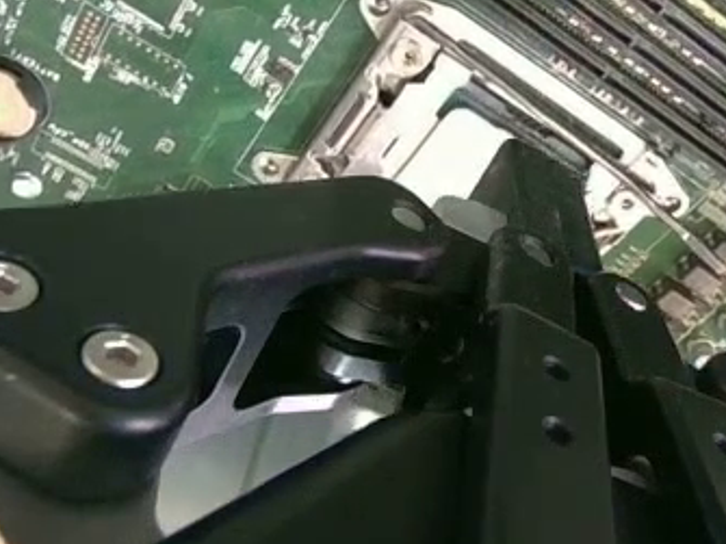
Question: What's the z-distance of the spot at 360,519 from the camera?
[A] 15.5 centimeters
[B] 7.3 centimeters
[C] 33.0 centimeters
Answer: [B]

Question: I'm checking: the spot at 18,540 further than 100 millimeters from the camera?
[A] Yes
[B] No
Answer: [B]

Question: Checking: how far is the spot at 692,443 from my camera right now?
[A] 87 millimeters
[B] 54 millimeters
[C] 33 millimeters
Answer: [A]

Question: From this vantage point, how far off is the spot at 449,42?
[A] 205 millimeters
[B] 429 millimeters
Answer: [A]

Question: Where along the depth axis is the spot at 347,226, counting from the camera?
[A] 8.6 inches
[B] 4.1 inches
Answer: [B]

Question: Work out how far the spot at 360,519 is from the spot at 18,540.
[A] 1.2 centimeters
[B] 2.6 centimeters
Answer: [B]

